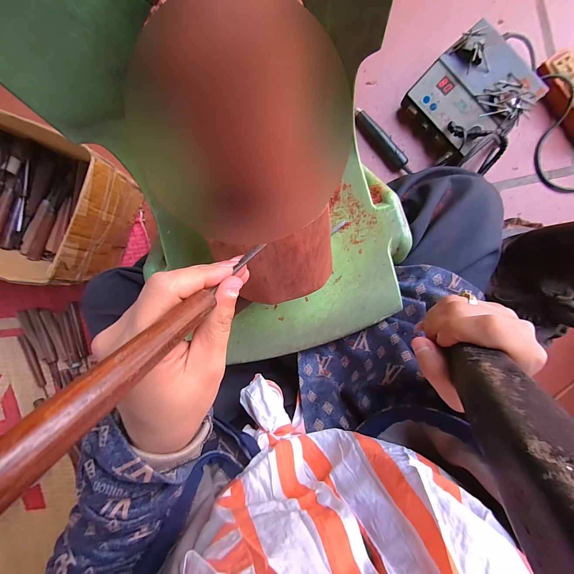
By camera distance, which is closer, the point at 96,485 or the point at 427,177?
the point at 96,485

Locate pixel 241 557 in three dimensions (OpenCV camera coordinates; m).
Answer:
(-0.029, 0.169, 0.175)

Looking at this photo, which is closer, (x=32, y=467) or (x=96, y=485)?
(x=32, y=467)

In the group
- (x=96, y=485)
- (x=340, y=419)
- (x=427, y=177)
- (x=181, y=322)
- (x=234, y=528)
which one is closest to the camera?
(x=181, y=322)

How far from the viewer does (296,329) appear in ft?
1.090

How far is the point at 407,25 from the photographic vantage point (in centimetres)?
57.4

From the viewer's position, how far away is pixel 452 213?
1.135 ft

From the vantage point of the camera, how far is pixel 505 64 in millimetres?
488

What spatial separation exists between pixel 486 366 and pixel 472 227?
0.789 feet

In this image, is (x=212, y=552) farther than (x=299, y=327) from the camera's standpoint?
No

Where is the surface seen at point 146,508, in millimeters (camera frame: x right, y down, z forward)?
(-91, 145, 182)

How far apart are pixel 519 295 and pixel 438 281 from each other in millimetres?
179

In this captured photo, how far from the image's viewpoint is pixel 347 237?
0.334m

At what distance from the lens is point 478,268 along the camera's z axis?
1.142ft

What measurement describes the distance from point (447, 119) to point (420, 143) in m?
0.060

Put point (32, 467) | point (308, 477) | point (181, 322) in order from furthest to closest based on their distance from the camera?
point (308, 477), point (181, 322), point (32, 467)

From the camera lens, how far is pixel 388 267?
1.069 feet

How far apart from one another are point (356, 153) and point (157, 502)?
37.6cm

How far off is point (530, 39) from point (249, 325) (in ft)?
2.506

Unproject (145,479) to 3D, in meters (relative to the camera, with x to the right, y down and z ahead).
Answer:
(-0.082, 0.111, 0.161)

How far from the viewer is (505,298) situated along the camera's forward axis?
16.30 inches

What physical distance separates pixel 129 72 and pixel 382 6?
0.191 metres

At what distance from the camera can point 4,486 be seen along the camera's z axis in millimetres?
74
